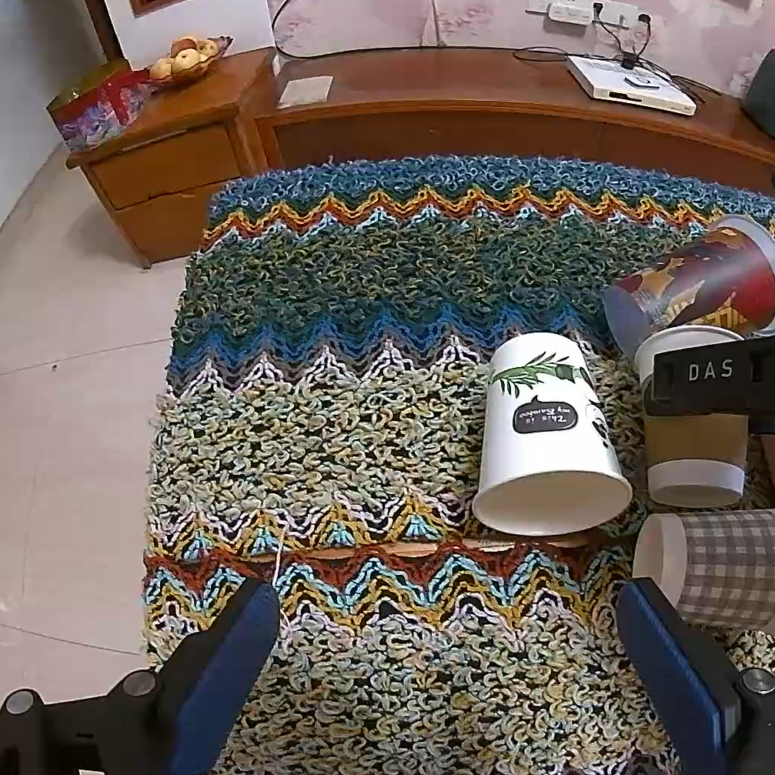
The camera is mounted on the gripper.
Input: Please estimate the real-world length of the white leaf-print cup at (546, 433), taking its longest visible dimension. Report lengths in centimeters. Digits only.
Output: 10.1
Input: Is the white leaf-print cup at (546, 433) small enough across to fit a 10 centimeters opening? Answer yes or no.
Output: yes
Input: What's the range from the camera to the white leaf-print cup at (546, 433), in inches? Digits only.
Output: 7.6
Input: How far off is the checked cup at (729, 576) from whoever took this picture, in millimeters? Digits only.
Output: 184
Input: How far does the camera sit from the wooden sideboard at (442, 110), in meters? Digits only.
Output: 0.913
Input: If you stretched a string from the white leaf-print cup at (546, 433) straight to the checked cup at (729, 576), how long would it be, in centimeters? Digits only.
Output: 11.0
